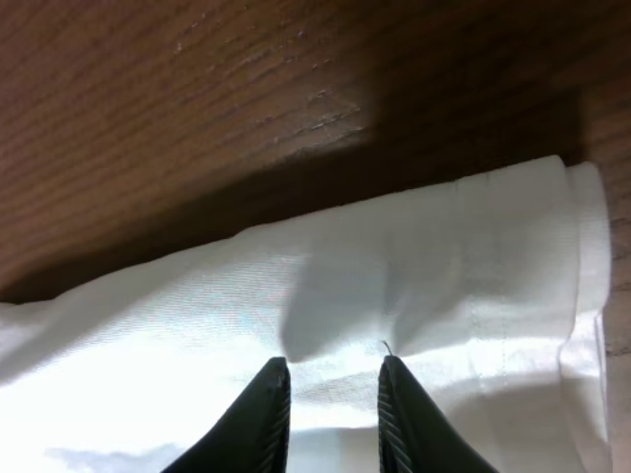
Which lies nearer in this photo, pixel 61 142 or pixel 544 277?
pixel 544 277

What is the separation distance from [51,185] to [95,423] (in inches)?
3.85

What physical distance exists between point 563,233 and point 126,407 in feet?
0.499

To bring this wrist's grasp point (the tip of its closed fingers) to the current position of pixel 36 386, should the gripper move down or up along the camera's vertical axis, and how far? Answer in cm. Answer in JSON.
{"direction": "down", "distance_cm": 2.0}

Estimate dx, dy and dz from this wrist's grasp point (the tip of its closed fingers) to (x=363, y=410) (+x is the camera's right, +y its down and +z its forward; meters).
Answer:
(0.010, 0.017, 0.029)

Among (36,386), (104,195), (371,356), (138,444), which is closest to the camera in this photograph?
(371,356)

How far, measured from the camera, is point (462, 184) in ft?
0.298

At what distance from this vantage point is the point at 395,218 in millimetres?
95

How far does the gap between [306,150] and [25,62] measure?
82 millimetres

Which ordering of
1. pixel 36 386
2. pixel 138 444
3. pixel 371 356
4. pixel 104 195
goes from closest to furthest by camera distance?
pixel 371 356, pixel 104 195, pixel 36 386, pixel 138 444

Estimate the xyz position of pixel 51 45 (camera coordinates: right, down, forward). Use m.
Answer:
(-0.068, -0.050, 0.113)

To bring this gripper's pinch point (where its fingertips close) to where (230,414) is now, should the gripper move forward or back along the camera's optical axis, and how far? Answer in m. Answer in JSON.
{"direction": "back", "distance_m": 0.025}

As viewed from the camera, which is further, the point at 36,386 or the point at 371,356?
the point at 36,386

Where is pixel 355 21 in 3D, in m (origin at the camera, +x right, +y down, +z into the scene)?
(0.008, -0.044, 0.087)

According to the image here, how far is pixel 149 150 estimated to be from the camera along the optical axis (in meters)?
0.119

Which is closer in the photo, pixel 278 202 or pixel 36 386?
pixel 278 202

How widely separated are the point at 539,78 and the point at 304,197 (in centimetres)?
5.9

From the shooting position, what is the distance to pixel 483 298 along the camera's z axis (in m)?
0.092

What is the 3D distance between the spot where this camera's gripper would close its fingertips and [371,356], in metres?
0.019

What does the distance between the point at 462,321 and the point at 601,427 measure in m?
0.054

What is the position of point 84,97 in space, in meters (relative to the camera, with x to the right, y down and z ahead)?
(-0.062, -0.038, 0.118)

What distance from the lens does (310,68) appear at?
0.094 metres

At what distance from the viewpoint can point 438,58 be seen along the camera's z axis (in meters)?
0.085

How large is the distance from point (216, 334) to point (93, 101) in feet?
0.235

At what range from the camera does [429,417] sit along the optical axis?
6.9 centimetres

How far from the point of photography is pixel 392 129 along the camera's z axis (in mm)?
95

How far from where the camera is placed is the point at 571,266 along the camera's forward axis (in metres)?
0.085
